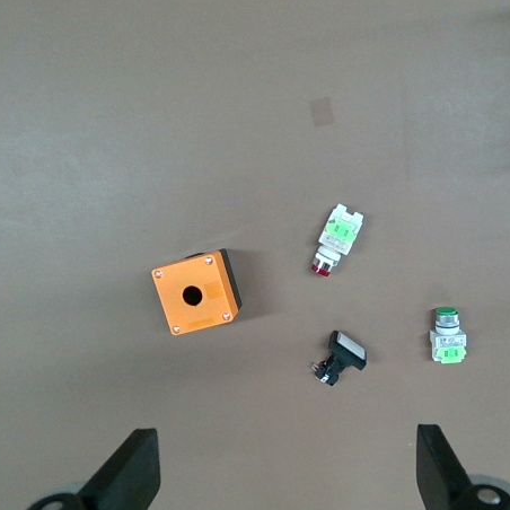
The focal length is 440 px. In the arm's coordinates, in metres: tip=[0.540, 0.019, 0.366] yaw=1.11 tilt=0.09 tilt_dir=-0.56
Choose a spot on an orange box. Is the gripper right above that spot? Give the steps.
Orange box: pixel (193, 293)
Spot straight below the gripper: (312, 270)
Offset right in the picture ≈ -0.130 m
Offset up in the picture ≈ -0.017 m
Picture right, in the arm's axes = (cos(yaw), sin(yaw)) = (cos(1.11), sin(1.11)) = (0.445, 0.896)
Picture up, in the arm's axes = (-sin(yaw), cos(yaw)) = (-0.896, 0.445)
Move = offset right · picture right + offset up · picture up = -0.130 · (0.445, 0.896) + (-0.017) · (-0.896, 0.445) = (-0.043, -0.124) m
Goal = tip + move = (0.540, 0.019) + (-0.043, -0.124) = (0.497, -0.105) m
Distance to move = √((-0.043)² + (-0.124)²) = 0.131 m
Lined up (within 0.02 m)? 0.131 ≥ 0.02, so no
